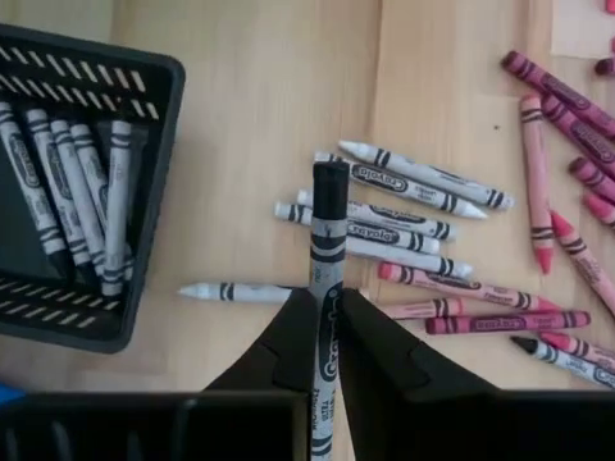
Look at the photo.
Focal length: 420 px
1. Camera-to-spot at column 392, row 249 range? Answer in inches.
8.0 inches
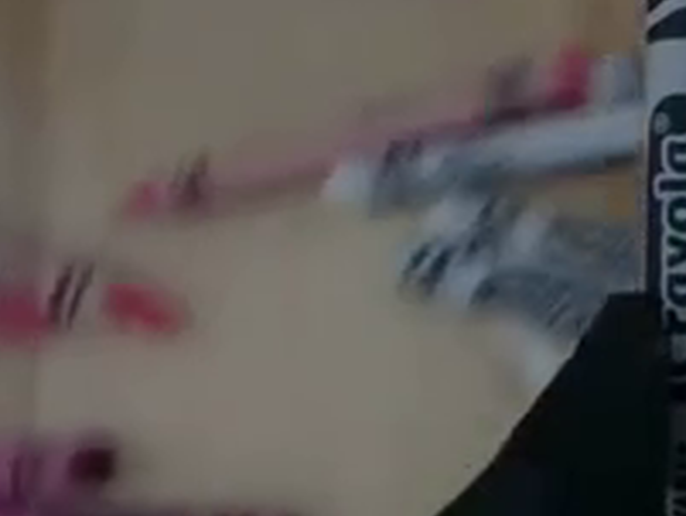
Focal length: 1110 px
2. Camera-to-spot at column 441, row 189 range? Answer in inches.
7.4 inches
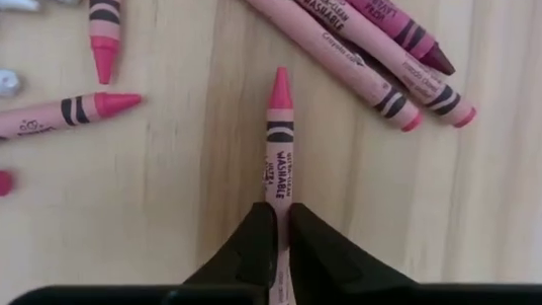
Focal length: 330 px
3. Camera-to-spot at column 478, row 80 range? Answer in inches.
4.4 inches
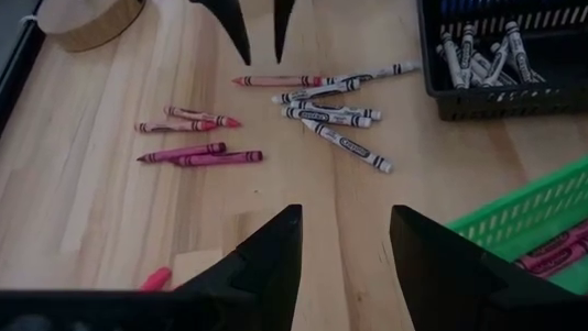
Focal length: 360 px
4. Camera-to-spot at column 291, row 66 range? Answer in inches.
14.1 inches
